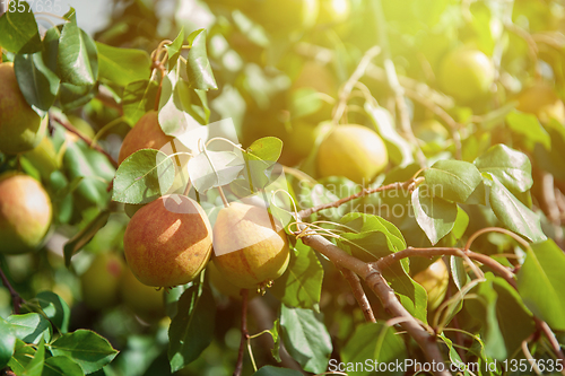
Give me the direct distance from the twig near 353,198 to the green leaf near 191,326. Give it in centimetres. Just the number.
17.1
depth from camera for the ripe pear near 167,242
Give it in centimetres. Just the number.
38.6
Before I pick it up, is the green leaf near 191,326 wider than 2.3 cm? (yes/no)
yes
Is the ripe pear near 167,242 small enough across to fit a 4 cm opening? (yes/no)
no
